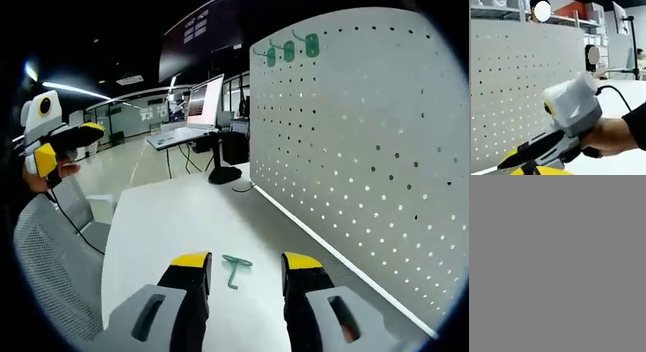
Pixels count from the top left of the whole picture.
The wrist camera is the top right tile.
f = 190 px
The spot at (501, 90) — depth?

That's 0.43 m.

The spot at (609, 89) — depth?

That's 1.50 m.

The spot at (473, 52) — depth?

That's 0.37 m.

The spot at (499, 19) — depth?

That's 3.03 m.

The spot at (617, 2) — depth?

That's 5.39 m.

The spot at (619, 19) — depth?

That's 2.06 m.

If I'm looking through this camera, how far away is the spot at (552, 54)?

The spot at (552, 54) sits about 0.54 m away.

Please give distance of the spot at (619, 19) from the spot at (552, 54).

Looks like 1.84 m.

